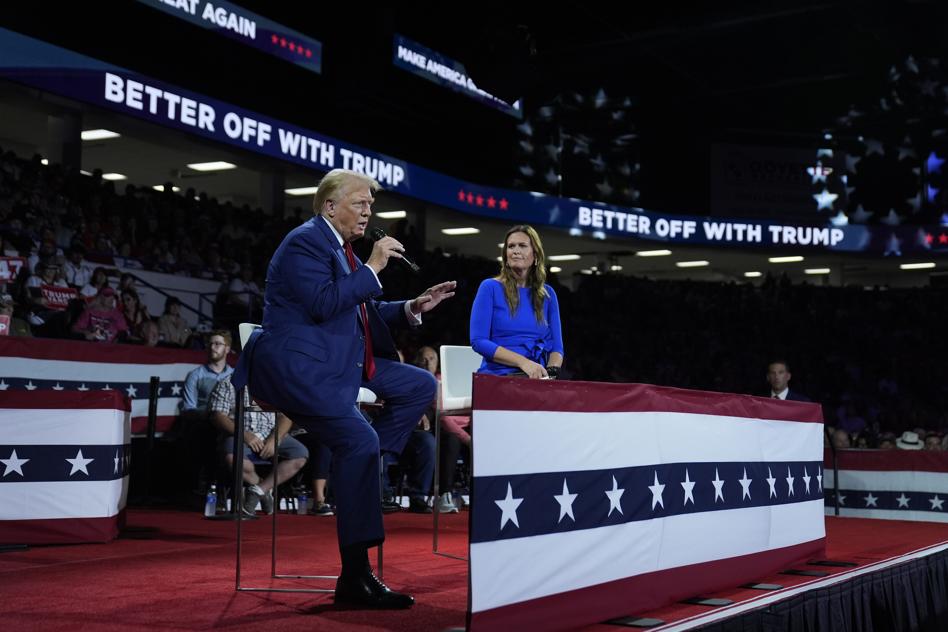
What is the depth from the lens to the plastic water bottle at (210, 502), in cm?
569.9
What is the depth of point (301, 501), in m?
6.043
